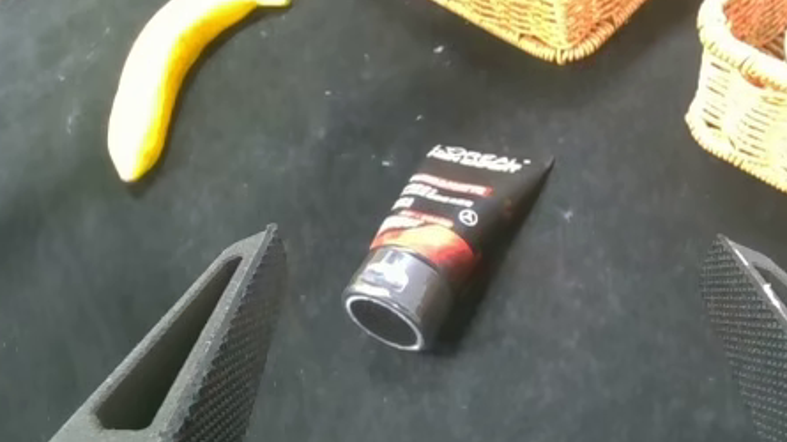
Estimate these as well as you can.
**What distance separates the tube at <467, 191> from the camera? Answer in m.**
Looks like 0.295 metres.

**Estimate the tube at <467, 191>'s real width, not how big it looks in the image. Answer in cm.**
5.3 centimetres or so.

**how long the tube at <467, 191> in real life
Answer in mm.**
About 120 millimetres, I think.

